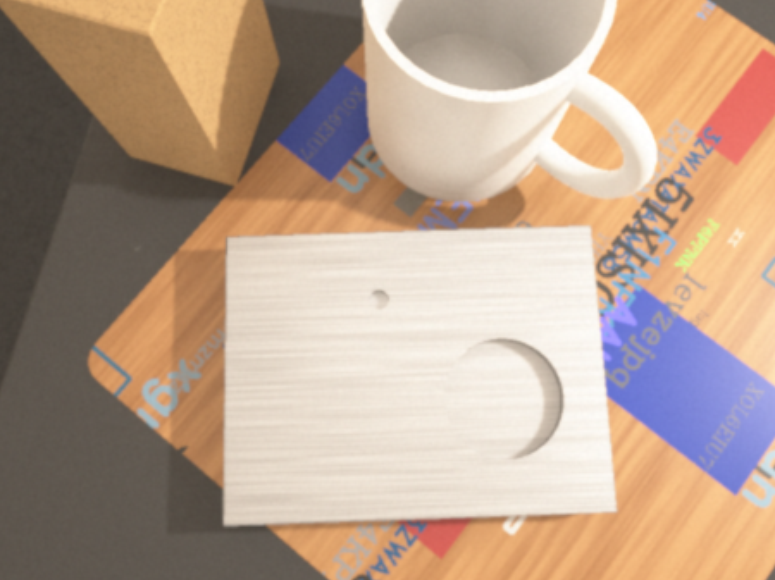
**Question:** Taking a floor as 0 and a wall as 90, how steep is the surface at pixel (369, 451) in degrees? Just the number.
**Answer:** 0

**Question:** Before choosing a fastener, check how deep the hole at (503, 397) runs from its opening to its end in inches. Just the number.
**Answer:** 0.2

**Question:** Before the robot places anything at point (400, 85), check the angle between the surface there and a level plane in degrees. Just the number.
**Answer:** 90

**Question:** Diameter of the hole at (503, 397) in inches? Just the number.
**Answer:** 1.7

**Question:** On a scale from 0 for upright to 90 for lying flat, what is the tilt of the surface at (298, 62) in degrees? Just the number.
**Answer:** 90

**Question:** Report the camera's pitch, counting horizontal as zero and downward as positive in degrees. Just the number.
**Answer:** 78

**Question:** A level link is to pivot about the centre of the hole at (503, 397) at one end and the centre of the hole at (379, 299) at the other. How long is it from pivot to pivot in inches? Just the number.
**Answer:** 2.3

